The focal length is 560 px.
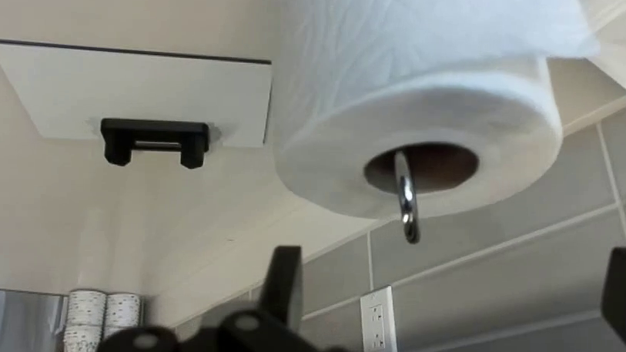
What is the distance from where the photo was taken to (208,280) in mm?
1338

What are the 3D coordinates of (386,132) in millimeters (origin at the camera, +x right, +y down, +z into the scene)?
(24, -14, 183)

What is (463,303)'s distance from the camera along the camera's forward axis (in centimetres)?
70.0

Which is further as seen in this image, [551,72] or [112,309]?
[112,309]

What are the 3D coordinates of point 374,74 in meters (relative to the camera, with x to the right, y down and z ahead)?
(0.018, -0.030, 0.170)

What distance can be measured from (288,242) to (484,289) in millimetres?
469

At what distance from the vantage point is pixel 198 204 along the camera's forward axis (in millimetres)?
1033

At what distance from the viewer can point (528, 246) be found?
2.104 ft

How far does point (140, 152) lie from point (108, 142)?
0.097 meters

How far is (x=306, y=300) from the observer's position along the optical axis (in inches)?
39.09

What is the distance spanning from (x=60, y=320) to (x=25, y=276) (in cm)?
17.0

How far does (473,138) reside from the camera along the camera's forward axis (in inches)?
7.45

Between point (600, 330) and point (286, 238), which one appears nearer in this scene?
point (600, 330)

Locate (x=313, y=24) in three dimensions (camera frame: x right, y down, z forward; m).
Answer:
(0.000, -0.051, 0.194)

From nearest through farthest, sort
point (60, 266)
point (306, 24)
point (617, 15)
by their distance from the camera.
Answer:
point (306, 24)
point (617, 15)
point (60, 266)

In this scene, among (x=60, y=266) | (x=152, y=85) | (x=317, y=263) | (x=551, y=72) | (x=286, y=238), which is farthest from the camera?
(x=60, y=266)

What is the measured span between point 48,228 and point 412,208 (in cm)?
107.3

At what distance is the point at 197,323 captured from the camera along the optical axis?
53.64 inches

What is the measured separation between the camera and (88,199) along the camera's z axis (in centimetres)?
100.9

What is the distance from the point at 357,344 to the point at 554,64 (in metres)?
0.492

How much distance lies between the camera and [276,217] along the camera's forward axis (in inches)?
42.97

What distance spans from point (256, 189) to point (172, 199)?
159mm
